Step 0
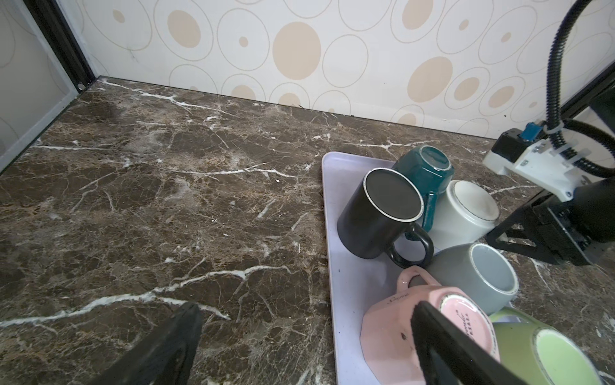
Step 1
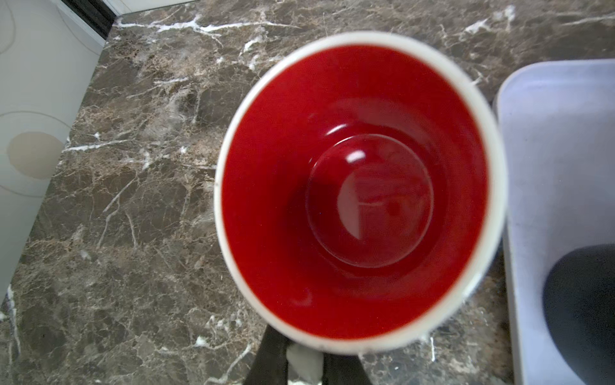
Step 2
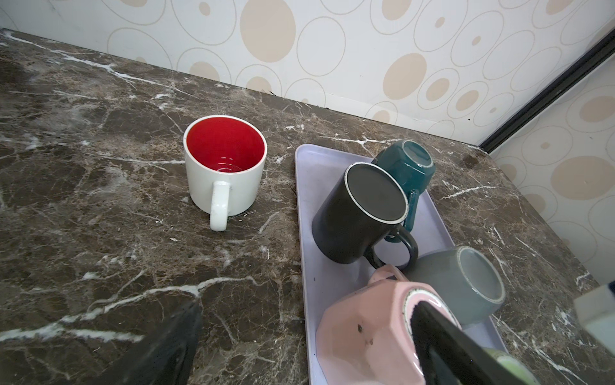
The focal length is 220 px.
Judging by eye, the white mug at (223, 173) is 20.5cm from the camera.
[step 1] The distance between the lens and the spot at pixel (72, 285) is 20.3cm.
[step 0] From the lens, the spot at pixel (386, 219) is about 24.6cm away.
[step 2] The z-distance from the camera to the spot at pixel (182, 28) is 38.7cm.
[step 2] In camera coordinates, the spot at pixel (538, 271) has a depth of 41.4cm.
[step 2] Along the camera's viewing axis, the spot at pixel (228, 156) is 28.8cm out.
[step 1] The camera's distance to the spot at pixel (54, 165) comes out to 30.1cm.
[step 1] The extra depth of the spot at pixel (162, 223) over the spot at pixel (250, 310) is 3.6cm.
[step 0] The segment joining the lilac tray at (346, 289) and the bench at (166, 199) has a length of 27.5cm.
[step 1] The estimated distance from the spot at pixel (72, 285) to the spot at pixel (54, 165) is 20.1cm.
